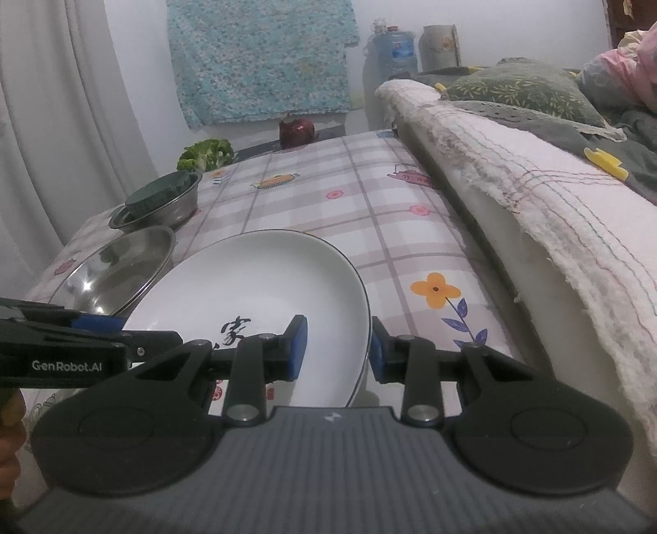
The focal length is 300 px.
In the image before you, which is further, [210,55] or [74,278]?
[210,55]

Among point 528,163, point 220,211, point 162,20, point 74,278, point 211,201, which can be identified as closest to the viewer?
point 528,163

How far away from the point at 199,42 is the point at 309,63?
836 mm

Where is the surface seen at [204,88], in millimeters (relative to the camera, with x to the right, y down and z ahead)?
(-936, -1153, 1842)

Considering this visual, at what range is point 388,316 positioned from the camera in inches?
7.79

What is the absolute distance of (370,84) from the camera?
1899mm

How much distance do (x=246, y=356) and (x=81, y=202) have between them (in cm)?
184.0

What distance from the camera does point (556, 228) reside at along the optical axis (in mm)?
155

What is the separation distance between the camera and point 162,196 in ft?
1.260

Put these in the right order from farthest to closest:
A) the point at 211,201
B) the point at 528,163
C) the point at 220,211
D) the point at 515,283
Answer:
the point at 211,201 > the point at 220,211 > the point at 528,163 > the point at 515,283

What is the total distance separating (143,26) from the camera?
134.4 cm

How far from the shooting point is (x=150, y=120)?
5.198 feet

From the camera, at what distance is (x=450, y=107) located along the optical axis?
16.68 inches

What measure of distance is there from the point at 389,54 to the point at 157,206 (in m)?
1.773

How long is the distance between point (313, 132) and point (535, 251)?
2.170 feet

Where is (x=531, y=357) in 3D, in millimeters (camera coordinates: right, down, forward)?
(123, 68, 154)

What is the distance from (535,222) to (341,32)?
2100 mm

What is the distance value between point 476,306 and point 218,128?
231.1 centimetres

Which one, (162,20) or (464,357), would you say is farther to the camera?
(162,20)

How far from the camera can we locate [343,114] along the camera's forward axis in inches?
81.12

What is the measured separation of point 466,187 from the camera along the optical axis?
0.282 m

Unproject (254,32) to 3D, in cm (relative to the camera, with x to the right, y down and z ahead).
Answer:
(-54.9, -149.6, 167.1)

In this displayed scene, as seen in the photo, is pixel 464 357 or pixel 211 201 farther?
pixel 211 201
